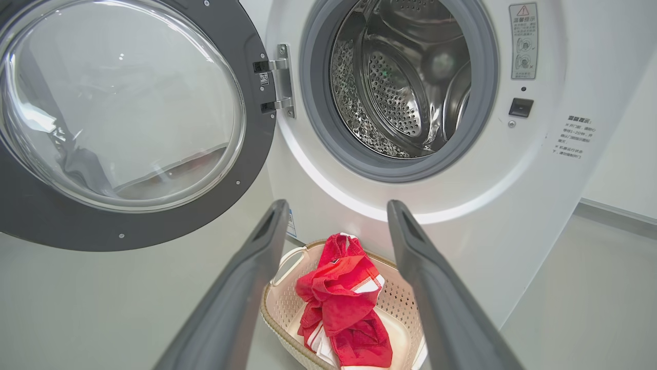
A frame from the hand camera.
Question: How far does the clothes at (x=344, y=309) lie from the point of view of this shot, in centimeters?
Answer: 39.3

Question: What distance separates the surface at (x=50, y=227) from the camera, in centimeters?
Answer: 30.3

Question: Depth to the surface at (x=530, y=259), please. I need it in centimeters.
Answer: 34.7

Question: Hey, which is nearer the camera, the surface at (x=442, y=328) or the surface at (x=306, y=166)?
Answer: surface at (x=442, y=328)

